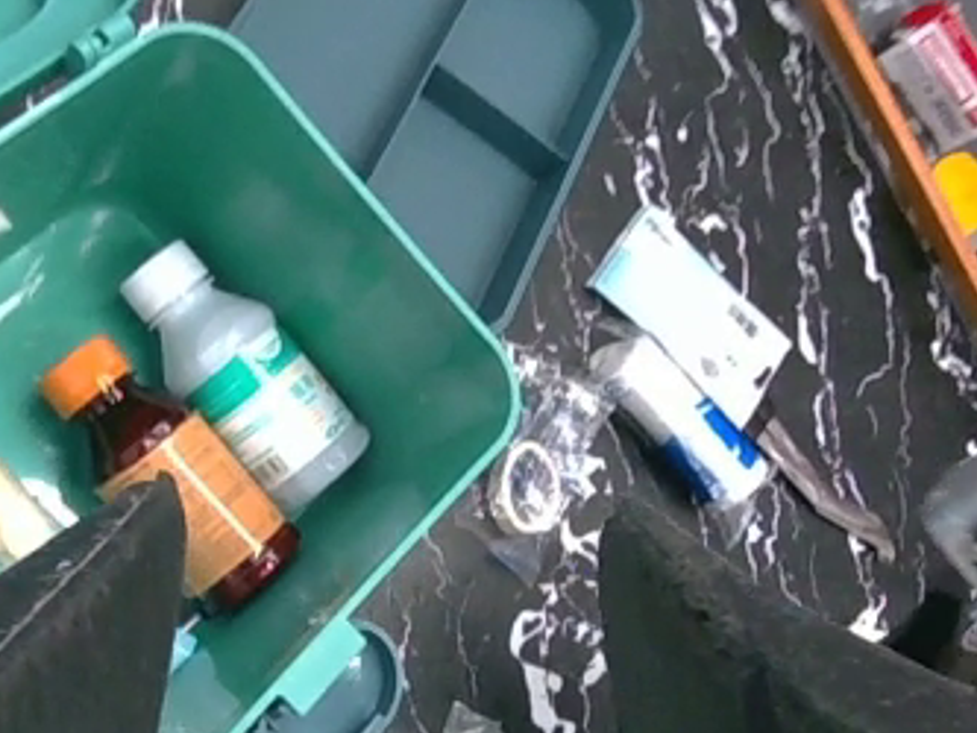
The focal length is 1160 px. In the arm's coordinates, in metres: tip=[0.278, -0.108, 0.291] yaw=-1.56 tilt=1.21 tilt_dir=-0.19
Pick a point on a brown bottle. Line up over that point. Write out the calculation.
Brown bottle: pixel (142, 435)
Spot straight below the gripper: (16, 637)
Error right in the picture ≈ 0.026 m
Error up in the picture ≈ 0.064 m
Picture right, in the arm's axes = (cos(yaw), sin(yaw)) = (cos(-1.56), sin(-1.56)) = (0.011, -1.000)
Picture up, in the arm's axes = (-sin(yaw), cos(yaw)) = (1.000, 0.011)
Move = error right × picture right + error up × picture up = 0.026 × (0.011, -1.000) + 0.064 × (1.000, 0.011) = (0.064, -0.025) m
Target = tip + move = (0.278, -0.108) + (0.064, -0.025) = (0.342, -0.133) m
Distance to move = √(0.064² + (-0.025)²) = 0.069 m
Lined up before the move (within 0.02 m)? 0.069 ≥ 0.02, so no
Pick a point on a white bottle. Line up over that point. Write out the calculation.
White bottle: pixel (239, 370)
Spot straight below the gripper: (16, 637)
Error right in the picture ≈ 0.057 m
Error up in the picture ≈ 0.089 m
Picture right, in the arm's axes = (cos(yaw), sin(yaw)) = (cos(-1.56), sin(-1.56)) = (0.011, -1.000)
Picture up, in the arm's axes = (-sin(yaw), cos(yaw)) = (1.000, 0.011)
Move = error right × picture right + error up × picture up = 0.057 × (0.011, -1.000) + 0.089 × (1.000, 0.011) = (0.090, -0.056) m
Target = tip + move = (0.278, -0.108) + (0.090, -0.056) = (0.368, -0.164) m
Distance to move = √(0.090² + (-0.056)²) = 0.106 m
Lined up before the move (within 0.02 m)? 0.106 ≥ 0.02, so no
